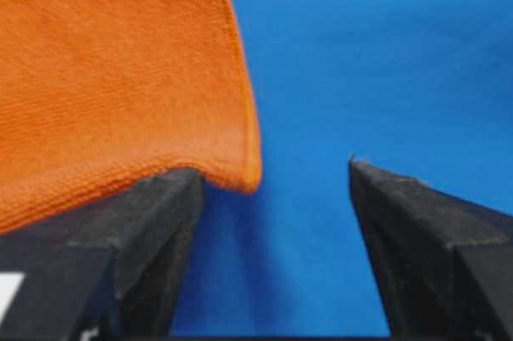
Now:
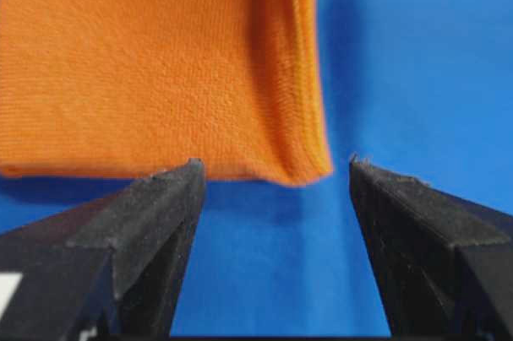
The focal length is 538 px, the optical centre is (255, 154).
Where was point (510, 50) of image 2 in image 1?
[441, 95]
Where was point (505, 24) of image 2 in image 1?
[431, 64]
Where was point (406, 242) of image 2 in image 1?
on the gripper
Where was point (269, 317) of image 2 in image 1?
out of view
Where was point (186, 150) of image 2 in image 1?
hidden
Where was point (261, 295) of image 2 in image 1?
out of view
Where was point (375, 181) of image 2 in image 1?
on the gripper
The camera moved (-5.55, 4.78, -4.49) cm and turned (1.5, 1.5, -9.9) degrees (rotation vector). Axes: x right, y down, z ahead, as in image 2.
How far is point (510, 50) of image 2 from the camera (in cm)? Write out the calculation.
Same point in image 1: (441, 95)
Lens distortion: small
With the camera's turn undone = (441, 95) rotated by (-1.5, -1.5, 9.9) degrees = (431, 141)
Disparity in y = 141 − 50 = 91 px
Pixels from centre = 141 − 154 = -13 px
Depth = (focal length × move down − pixels from centre × move ahead) / disparity = (538 × 4.78 − (-13) × (-4.49)) / 91 = (2571.64 − 58.37) / 91 = 2513.27 / 91 = 27.6 cm
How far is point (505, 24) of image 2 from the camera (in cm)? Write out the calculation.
Same point in image 1: (431, 64)
Lens distortion: small
With the camera's turn undone = (431, 64) rotated by (-1.5, -1.5, 9.9) degrees = (427, 109)
Disparity in y = 109 − 24 = 85 px
Pixels from centre = 109 − 154 = -45 px
Depth = (focal length × move down − pixels from centre × move ahead) / disparity = (538 × 4.78 − (-45) × (-4.49)) / 85 = (2571.64 − 202.05) / 85 = 2369.59 / 85 = 27.9 cm
